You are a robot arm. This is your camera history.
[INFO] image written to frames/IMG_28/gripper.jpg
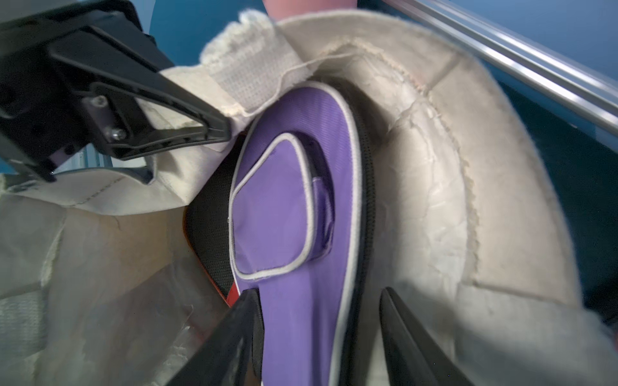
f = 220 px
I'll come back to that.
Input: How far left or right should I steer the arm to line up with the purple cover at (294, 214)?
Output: 1.0 cm left
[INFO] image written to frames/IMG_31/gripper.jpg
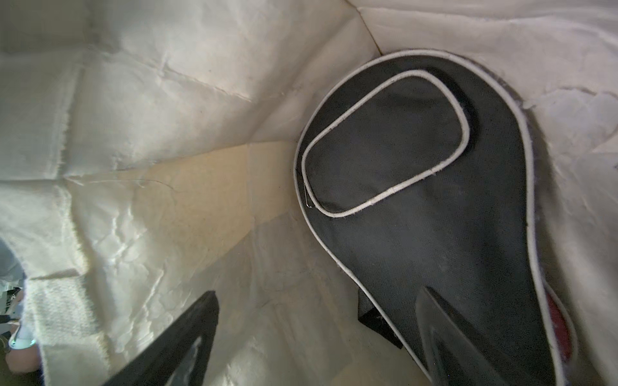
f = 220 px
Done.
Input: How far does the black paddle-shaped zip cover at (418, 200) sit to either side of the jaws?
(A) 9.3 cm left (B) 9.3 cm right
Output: (B)
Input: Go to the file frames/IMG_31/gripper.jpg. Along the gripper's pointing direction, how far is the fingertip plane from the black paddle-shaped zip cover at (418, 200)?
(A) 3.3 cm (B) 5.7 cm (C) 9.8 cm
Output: (C)
